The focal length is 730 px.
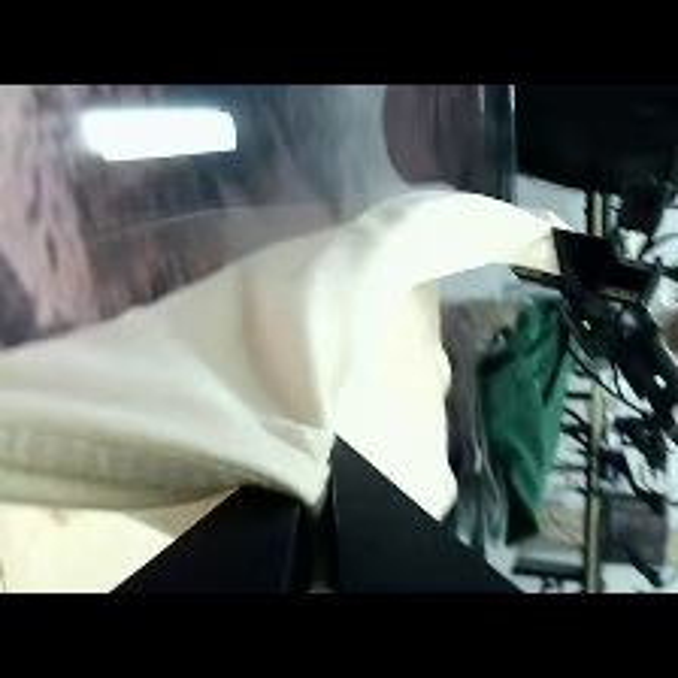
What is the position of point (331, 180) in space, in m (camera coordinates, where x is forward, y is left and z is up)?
(0.562, -0.012, 0.131)

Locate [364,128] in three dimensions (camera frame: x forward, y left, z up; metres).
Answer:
(0.623, -0.041, 0.190)

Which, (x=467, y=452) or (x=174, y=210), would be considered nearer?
(x=174, y=210)

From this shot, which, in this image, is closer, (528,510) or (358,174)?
(358,174)

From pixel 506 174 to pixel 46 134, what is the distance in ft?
3.059

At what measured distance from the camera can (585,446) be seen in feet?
9.302

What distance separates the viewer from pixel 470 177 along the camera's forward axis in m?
0.946

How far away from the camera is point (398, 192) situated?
704 mm

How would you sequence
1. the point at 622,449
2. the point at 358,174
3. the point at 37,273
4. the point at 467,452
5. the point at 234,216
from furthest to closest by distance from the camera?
the point at 622,449, the point at 467,452, the point at 358,174, the point at 234,216, the point at 37,273

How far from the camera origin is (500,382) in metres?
0.877

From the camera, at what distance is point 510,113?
3.679 feet

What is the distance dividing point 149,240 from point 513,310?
0.706 meters

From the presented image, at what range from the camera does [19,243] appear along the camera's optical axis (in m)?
0.299

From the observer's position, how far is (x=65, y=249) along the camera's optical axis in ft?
1.052

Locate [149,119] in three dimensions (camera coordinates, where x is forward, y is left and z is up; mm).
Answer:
(371, 85, 118)

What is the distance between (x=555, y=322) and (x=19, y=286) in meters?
0.808

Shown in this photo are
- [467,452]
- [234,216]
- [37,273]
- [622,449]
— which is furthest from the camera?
[622,449]

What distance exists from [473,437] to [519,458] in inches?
2.77

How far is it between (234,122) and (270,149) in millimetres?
44

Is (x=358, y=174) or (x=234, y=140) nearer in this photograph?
(x=234, y=140)

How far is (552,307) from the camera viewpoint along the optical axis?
100.1cm

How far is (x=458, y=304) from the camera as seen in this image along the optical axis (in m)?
0.891

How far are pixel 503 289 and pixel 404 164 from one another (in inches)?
14.49
